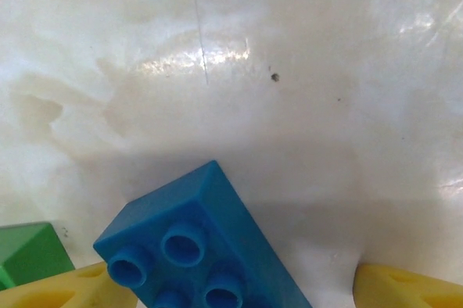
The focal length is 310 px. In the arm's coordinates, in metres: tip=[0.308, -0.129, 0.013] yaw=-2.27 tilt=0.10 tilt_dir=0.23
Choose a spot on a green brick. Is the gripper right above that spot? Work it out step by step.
Green brick: pixel (34, 254)
Where the gripper would land: (247, 275)
Error right in the image ~ -0.063 m
Error up in the image ~ 0.008 m
Image right, in the arm's axes = (cos(yaw), sin(yaw)) = (cos(-2.27), sin(-2.27)) = (-0.644, -0.765)
Image up, in the arm's axes = (-sin(yaw), cos(yaw)) = (0.765, -0.644)
Move = error right * image right + error up * image up = -0.063 * (-0.644, -0.765) + 0.008 * (0.765, -0.644) = (0.047, 0.043) m
Target = tip + move = (0.308, -0.129) + (0.047, 0.043) = (0.355, -0.086) m
Length of the move = sqrt(0.047**2 + 0.043**2) = 0.064 m
Lined up (within 0.02 m)? 0.064 >= 0.02, so no
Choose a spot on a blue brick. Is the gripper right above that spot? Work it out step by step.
Blue brick: pixel (184, 245)
Where the gripper would land: (247, 275)
Error right in the image ~ -0.013 m
Error up in the image ~ 0.023 m
Image right, in the arm's axes = (cos(yaw), sin(yaw)) = (cos(-2.27), sin(-2.27)) = (-0.644, -0.765)
Image up, in the arm's axes = (-sin(yaw), cos(yaw)) = (0.765, -0.644)
Move = error right * image right + error up * image up = -0.013 * (-0.644, -0.765) + 0.023 * (0.765, -0.644) = (0.026, -0.005) m
Target = tip + move = (0.308, -0.129) + (0.026, -0.005) = (0.334, -0.134) m
Length of the move = sqrt(0.026**2 + (-0.005)**2) = 0.026 m
Lined up (within 0.02 m)? 0.026 >= 0.02, so no
